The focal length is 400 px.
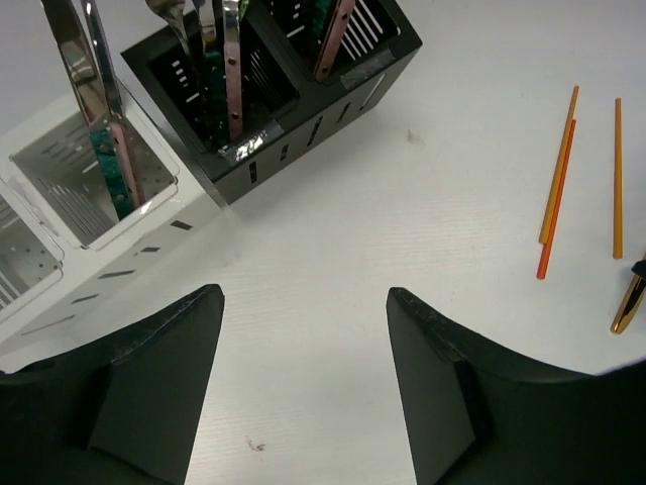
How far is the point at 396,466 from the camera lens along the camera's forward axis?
0.408m

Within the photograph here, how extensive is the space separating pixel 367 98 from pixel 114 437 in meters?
0.329

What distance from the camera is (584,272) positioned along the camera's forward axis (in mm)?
443

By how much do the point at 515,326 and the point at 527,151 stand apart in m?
0.196

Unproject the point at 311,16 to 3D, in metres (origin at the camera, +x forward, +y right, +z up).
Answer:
(0.311, -0.006, 0.184)

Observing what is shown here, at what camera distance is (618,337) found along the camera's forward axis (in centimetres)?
44.6

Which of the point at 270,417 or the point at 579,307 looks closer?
the point at 270,417

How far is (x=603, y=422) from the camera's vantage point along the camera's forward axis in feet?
0.137

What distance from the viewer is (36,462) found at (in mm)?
59

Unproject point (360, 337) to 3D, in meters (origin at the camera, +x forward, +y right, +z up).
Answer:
(0.407, 0.043, -0.092)

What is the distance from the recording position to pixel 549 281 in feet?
1.433

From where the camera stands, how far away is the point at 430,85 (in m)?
0.425

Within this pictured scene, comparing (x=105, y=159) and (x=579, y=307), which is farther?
(x=579, y=307)

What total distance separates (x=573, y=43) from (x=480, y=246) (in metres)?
0.262

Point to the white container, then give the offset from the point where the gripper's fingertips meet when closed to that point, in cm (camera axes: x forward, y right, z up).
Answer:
[91, 217], offset (15.6, -17.2, 4.1)

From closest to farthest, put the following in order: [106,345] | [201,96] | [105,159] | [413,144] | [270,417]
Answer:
1. [106,345]
2. [105,159]
3. [201,96]
4. [270,417]
5. [413,144]

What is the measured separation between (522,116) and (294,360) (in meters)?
0.365

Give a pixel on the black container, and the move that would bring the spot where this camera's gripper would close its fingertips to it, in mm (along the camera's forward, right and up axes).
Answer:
(289, 96), offset (146, -17, 131)

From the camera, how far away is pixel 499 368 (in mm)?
72
